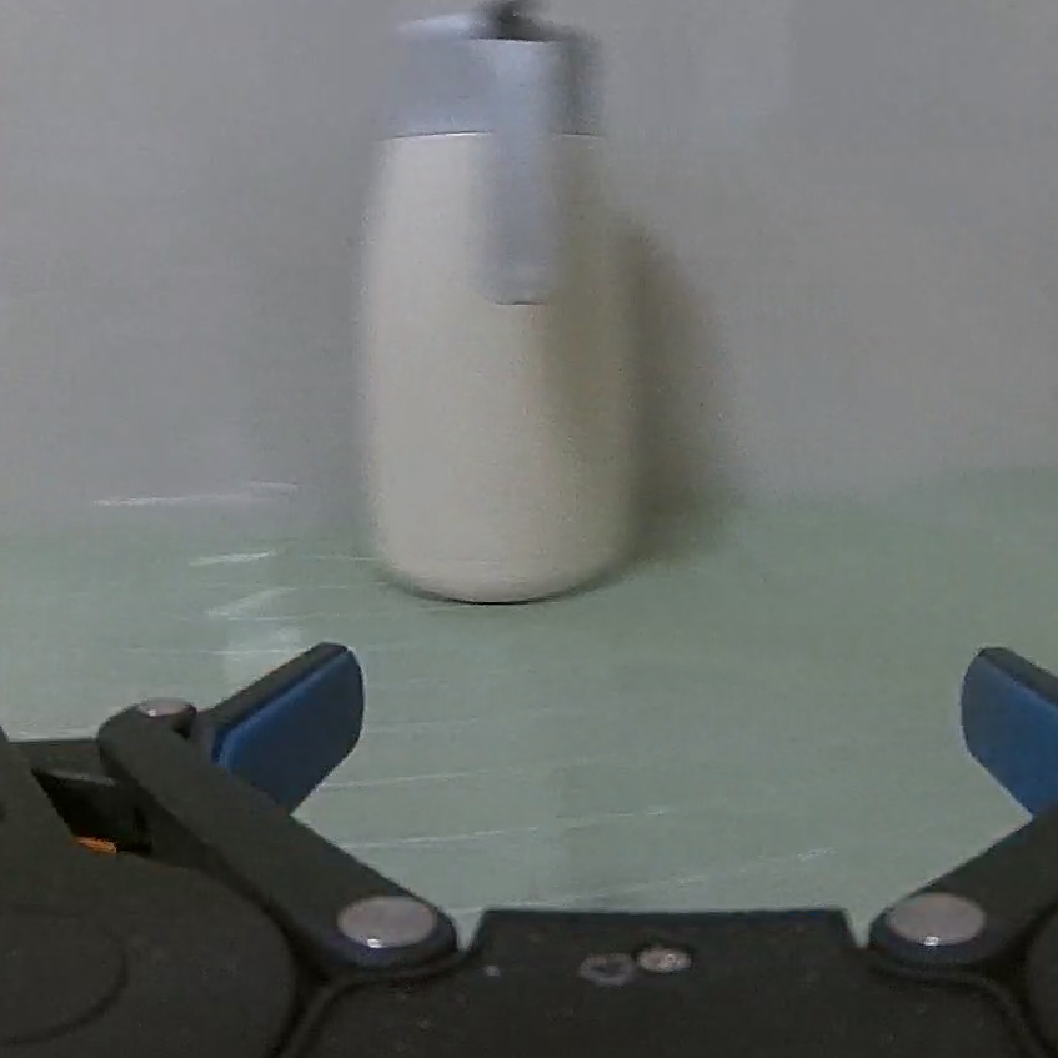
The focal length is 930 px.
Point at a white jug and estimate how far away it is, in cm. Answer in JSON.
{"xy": [470, 372], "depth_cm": 38.5}
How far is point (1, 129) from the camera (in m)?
0.420
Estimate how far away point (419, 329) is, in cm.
38.6
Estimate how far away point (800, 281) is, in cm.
55.5
